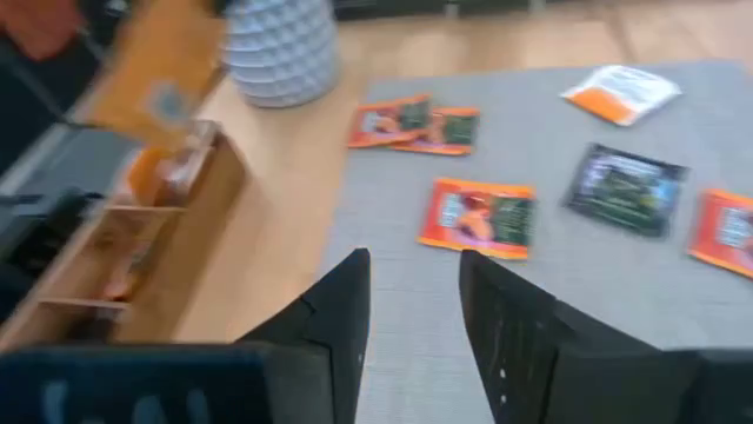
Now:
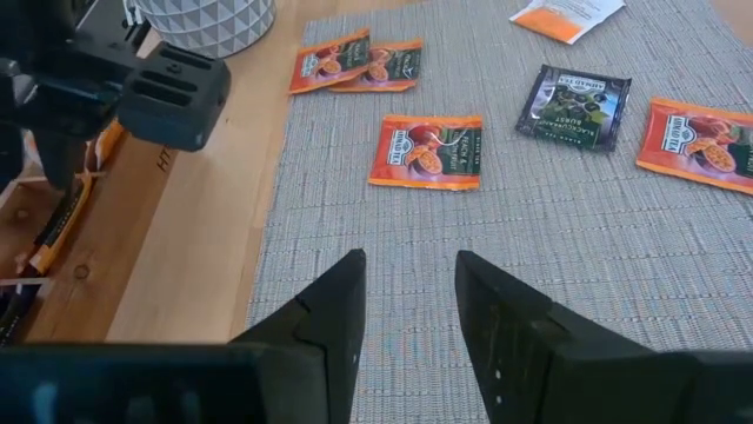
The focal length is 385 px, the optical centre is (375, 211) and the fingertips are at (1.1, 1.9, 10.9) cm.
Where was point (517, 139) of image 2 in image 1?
[566, 215]
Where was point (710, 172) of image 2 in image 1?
out of view
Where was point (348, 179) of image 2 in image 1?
[400, 236]
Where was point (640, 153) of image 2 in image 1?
[694, 243]
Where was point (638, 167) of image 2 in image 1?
[691, 257]
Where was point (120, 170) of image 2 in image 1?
[197, 207]
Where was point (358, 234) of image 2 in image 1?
[406, 291]
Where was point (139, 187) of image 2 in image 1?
[210, 225]
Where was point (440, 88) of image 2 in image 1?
[493, 157]
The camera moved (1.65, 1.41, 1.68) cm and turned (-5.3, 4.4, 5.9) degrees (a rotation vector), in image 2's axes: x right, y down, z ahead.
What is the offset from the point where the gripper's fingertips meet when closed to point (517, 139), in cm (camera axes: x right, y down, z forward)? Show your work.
Same point in image 1: (566, 215)
Lens distortion: small
With the camera's turn undone = (566, 215) rotated by (5.3, -4.4, -5.9) degrees = (529, 162)
Parallax in y = 162 - 139 = 23 px
Pixels from centre = 162 - 211 = -49 px
Depth = (focal length · move down - pixels from centre · move ahead) / parallax = (385 · 1.41 - (-49) · 1.68) / 23 = (542.85 - (-82.32)) / 23 = 625.17 / 23 = 27.2 cm
Right of the camera = (x - centre x) · depth / focal length = (517 - 375) · 27.2 / 385 = 10.0 cm
Down from the camera = (y - centre y) · depth / focal length = (139 - 211) · 27.2 / 385 = -5.1 cm
Offset = (right, down, depth) - fingertips = (10.0, -5.1, 27.2) - (1.1, 1.9, 10.9) = (8.9, -7.0, 16.3) cm
Between the fingers? no
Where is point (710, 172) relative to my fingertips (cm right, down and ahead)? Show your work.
Same point in image 1: out of view, so can't triangulate
Estimated depth ≈ 23.5 cm
Right of the camera ≈ 20.7 cm
Down from the camera ≈ -2.4 cm
Offset = (right, down, depth) - fingertips = (20.7, -2.4, 23.5) - (1.1, 1.9, 10.9) = (19.6, -4.3, 12.6) cm
Between the fingers? no
